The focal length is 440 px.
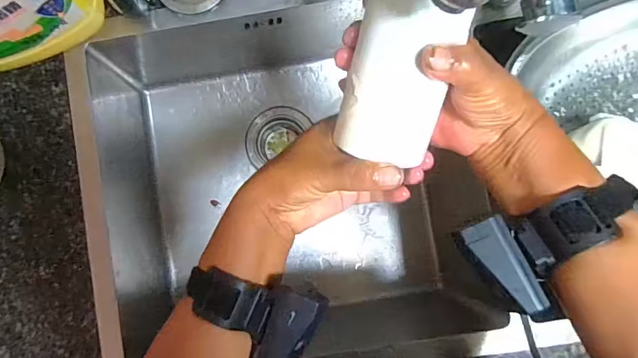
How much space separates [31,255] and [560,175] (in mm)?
503

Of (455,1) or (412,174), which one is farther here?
(412,174)

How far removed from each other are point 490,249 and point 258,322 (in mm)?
168

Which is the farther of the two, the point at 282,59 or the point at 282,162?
the point at 282,59

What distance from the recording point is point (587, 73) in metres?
0.523

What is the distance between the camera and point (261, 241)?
0.323 meters

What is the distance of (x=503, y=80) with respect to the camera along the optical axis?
30.4 cm

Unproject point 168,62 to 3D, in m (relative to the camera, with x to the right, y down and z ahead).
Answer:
(-0.238, -0.183, 0.663)

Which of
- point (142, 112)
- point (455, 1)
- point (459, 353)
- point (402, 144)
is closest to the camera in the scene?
point (455, 1)

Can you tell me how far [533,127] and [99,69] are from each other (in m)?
0.458

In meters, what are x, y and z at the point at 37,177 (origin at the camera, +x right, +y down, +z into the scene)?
(-0.315, -0.002, 0.454)

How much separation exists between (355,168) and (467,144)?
0.302 ft

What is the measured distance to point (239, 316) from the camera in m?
0.310

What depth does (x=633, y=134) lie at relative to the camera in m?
0.471

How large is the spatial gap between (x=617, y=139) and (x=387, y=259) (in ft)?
1.050

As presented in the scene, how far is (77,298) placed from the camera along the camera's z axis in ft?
1.487

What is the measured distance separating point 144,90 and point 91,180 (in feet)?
0.833

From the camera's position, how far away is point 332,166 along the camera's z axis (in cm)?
30.8

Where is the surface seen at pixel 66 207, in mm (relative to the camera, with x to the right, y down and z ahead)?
(-281, 32, 455)

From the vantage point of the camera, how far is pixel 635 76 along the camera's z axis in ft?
1.733

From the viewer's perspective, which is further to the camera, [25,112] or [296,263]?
[296,263]

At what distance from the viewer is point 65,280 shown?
45.3cm

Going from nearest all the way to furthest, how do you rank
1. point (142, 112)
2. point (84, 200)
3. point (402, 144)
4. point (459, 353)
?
point (402, 144), point (84, 200), point (459, 353), point (142, 112)
